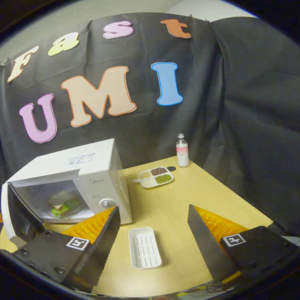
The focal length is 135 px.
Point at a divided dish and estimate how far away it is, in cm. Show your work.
Location: (155, 176)
Opposite edges: (138, 182), (171, 173)
Span in the image = √((171 − 138)² + (182 − 173)²) = 34 px
True span ≈ 16.4 cm
Depth = focal length × true span / span in the image = 135 × 16.4 / 34 = 65.1 cm
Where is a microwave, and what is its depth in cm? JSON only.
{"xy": [72, 179], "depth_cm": 30.4}
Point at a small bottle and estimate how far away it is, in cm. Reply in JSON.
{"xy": [181, 151], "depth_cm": 65.0}
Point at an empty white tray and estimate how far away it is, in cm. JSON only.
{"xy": [145, 247], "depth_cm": 28.2}
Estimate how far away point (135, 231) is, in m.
0.33
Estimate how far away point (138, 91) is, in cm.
61.7
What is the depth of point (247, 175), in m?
0.77
